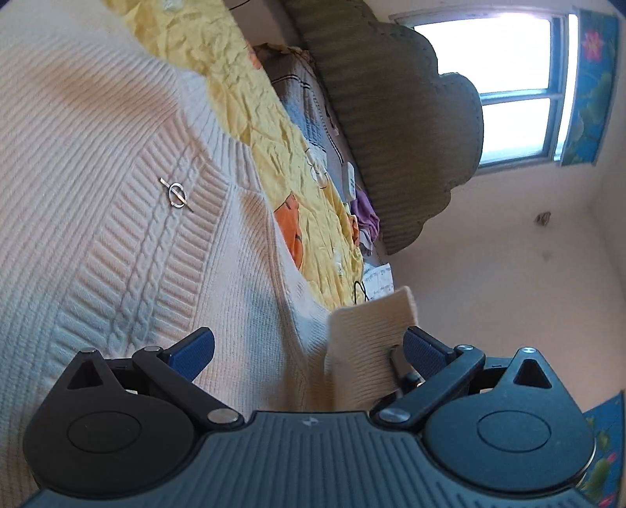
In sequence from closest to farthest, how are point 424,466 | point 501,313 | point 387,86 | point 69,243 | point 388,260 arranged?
point 424,466 < point 69,243 < point 387,86 < point 501,313 < point 388,260

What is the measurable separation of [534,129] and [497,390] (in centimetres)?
205.6

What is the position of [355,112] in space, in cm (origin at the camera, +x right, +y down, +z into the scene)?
(21.8, -71.3, 127.7)

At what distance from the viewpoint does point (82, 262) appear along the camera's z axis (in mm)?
114

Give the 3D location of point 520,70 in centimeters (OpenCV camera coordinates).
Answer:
(113.0, -102.5, 101.0)

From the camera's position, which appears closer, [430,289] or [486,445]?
[486,445]

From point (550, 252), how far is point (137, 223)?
9.107ft

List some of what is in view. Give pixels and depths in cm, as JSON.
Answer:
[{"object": "sweater", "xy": [117, 235], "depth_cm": 14.1}]

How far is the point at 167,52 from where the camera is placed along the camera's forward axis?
0.637ft

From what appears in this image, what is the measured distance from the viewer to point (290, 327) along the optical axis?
0.30 meters

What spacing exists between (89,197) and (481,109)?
1658 mm

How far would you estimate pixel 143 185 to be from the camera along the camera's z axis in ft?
0.54

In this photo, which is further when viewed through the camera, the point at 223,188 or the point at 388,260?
the point at 388,260

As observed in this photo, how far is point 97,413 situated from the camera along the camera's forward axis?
0.05 meters

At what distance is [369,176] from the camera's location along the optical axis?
5.395 ft

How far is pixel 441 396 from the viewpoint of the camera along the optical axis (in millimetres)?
66

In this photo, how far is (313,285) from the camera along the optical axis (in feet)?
1.47

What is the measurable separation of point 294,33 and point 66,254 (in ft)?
4.07
